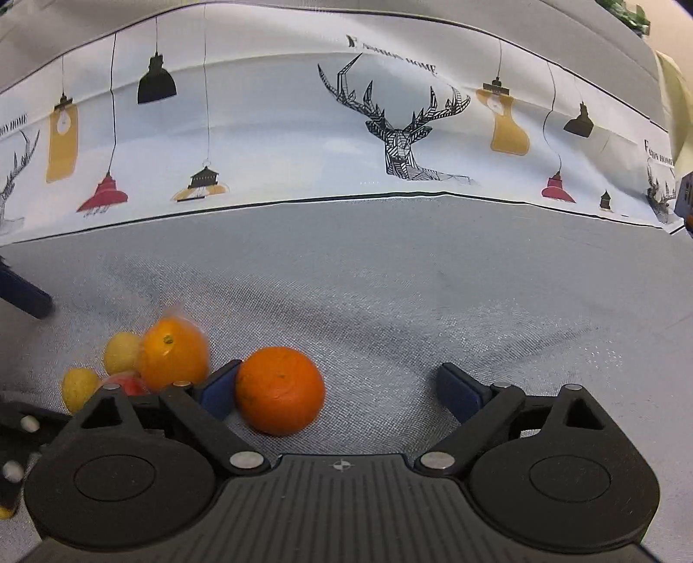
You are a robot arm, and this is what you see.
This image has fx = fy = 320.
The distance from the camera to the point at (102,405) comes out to 70 mm.
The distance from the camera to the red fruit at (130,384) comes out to 111 mm.
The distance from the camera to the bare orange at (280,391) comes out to 119 mm.
